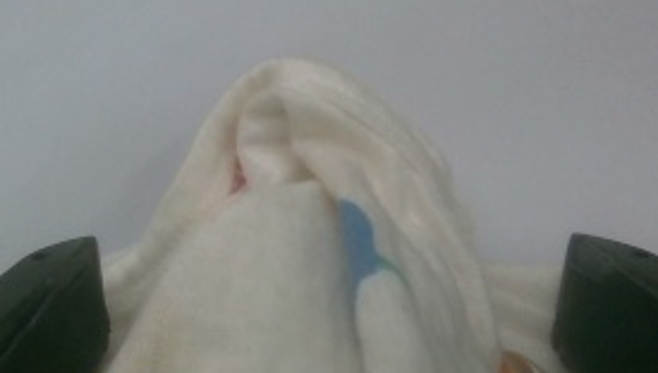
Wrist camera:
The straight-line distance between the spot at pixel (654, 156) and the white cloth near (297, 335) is 0.128 meters.
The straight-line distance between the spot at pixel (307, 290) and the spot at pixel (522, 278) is 0.049 meters.
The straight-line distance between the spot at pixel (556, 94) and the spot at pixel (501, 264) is 0.078 meters.
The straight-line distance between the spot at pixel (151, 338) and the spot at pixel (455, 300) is 0.051 meters.
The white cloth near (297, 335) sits 0.076 meters from the camera.
